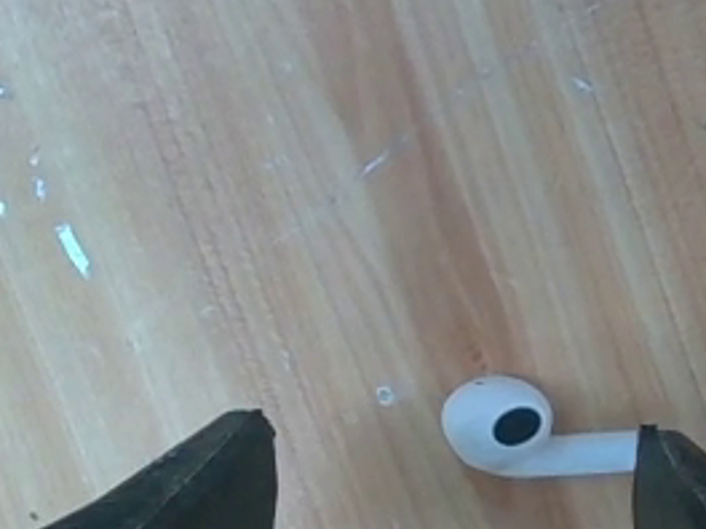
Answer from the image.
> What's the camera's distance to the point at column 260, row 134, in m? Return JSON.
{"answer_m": 0.180}
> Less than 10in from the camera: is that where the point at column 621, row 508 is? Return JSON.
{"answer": true}
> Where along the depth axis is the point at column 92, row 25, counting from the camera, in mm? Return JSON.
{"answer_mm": 183}
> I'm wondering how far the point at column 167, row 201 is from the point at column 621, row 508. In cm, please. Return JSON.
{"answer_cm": 8.6}
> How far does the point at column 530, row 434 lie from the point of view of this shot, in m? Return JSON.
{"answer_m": 0.173}
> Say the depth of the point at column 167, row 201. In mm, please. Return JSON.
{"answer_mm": 184}
